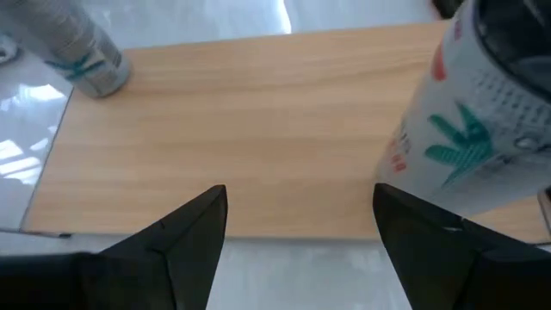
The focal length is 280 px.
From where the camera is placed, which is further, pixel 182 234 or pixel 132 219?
pixel 132 219

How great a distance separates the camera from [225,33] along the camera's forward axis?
35.8 cm

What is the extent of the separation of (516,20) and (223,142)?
210 mm

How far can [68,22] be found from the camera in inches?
8.29

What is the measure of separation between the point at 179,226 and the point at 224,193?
0.031 m

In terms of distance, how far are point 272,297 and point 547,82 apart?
230 millimetres

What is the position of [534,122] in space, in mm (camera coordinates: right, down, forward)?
(70, -9, 75)

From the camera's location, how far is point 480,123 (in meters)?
0.086

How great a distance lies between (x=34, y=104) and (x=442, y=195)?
47.3 centimetres

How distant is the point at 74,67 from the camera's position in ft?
0.782

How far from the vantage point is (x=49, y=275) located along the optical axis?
0.114 ft

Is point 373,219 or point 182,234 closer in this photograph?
point 182,234

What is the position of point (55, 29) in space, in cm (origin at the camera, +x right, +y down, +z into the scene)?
(-16.6, -9.4, 20.7)

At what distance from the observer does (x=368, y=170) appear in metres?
0.218

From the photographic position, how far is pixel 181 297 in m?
0.065

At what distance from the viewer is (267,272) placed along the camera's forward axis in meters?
0.244
